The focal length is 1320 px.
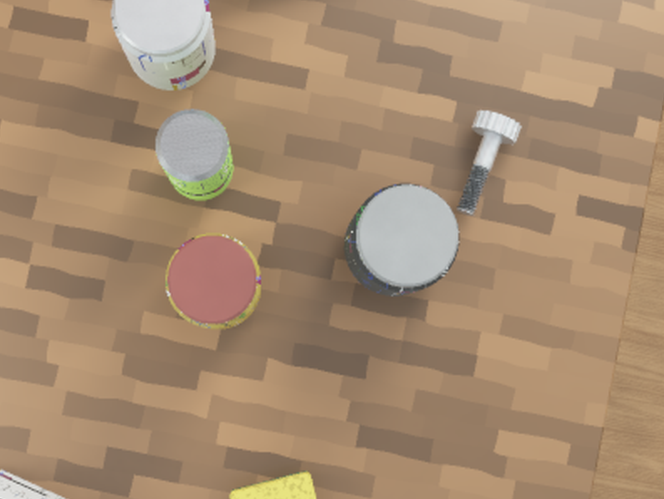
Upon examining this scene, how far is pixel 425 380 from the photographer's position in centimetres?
108.6

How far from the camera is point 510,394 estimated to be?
108.8 cm

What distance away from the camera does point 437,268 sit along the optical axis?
97.6cm

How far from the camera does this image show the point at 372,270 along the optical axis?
0.975 meters

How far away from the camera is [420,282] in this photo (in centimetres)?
97.5

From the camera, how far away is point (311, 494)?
1.050 m

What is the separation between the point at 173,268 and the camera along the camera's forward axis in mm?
959

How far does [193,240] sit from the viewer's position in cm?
96.2

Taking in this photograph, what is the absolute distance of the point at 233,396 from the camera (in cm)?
107.7
